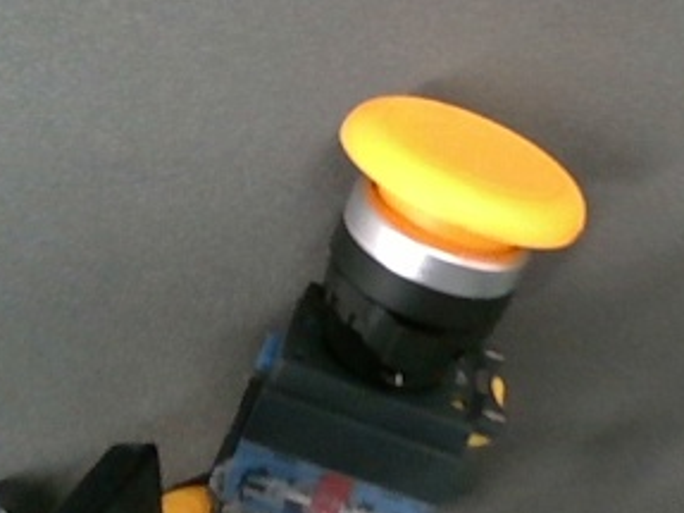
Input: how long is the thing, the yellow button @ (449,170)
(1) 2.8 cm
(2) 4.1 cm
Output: 2
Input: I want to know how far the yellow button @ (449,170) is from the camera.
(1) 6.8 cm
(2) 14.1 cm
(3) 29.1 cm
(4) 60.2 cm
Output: 2
